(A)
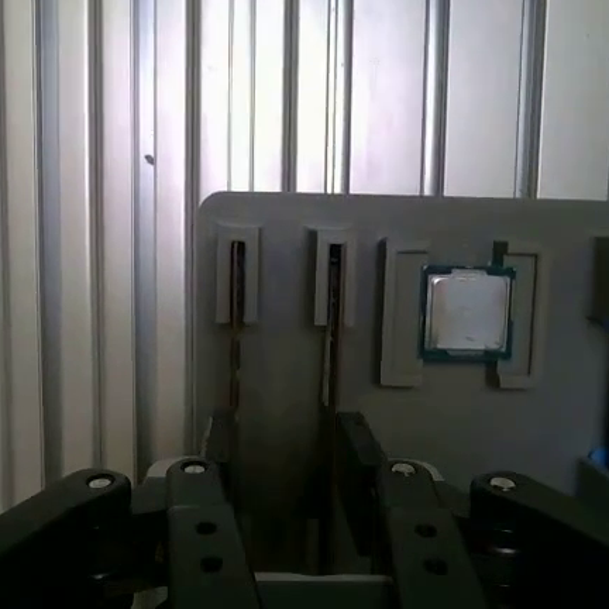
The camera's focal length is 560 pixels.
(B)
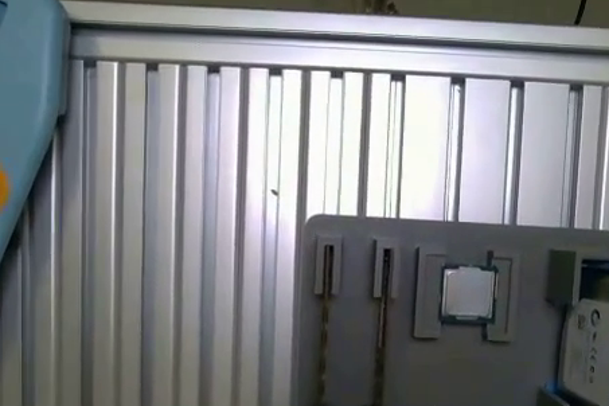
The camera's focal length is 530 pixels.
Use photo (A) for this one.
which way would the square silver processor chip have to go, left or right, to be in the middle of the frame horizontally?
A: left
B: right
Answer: A
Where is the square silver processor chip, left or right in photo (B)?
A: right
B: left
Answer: A
